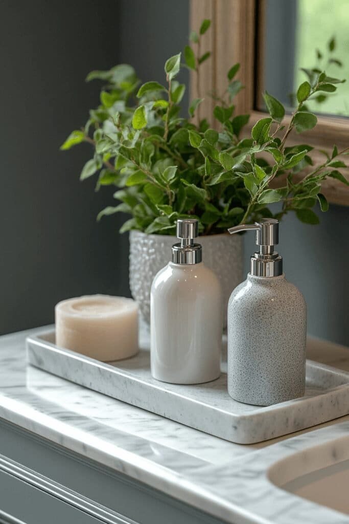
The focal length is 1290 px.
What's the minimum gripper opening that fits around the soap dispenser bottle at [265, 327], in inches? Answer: 3.0 in
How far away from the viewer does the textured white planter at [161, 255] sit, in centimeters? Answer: 143.3 cm
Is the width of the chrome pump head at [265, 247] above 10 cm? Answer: no
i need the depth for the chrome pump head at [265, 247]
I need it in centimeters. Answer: 123.7 cm
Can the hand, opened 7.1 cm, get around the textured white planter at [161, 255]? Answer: no
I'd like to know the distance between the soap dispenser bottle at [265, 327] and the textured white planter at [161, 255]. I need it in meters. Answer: 0.236 m
